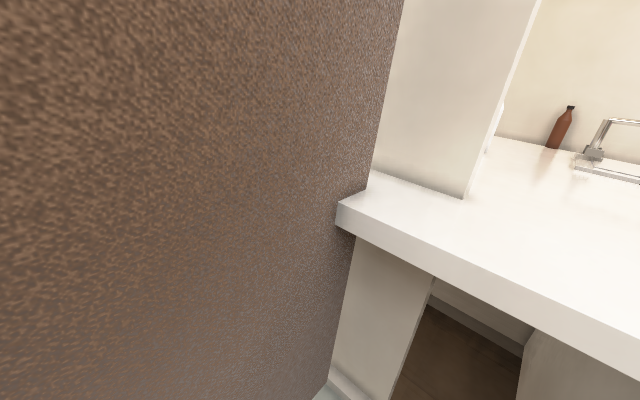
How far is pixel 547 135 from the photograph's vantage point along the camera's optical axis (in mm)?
1379

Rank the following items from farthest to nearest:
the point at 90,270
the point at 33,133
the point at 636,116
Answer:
the point at 636,116
the point at 90,270
the point at 33,133

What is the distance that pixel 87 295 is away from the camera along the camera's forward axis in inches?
9.25

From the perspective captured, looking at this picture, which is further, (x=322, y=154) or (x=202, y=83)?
(x=322, y=154)

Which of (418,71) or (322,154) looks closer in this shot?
(322,154)

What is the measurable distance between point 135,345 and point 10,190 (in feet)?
0.64

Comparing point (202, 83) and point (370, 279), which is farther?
point (370, 279)

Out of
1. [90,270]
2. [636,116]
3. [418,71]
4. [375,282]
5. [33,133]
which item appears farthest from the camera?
[636,116]

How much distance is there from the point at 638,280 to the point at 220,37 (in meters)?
0.61

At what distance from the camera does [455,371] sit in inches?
46.26

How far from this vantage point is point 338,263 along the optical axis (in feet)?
1.98

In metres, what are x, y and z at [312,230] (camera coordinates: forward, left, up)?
(0.473, 0.013, -0.053)

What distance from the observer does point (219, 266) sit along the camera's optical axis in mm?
339

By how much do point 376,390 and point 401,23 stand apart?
1059mm

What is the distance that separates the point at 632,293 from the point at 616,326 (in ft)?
0.33

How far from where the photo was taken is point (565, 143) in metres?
1.34

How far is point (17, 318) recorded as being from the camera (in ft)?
0.67

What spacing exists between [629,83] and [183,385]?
1.85m

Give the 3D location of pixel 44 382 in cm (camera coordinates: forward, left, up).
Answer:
(23.4, 23.5, -15.6)

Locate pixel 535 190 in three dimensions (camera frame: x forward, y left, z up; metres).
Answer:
(0.702, -0.553, 0.024)

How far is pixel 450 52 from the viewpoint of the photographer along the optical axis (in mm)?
527

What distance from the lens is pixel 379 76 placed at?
0.46m

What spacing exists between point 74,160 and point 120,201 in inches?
1.76
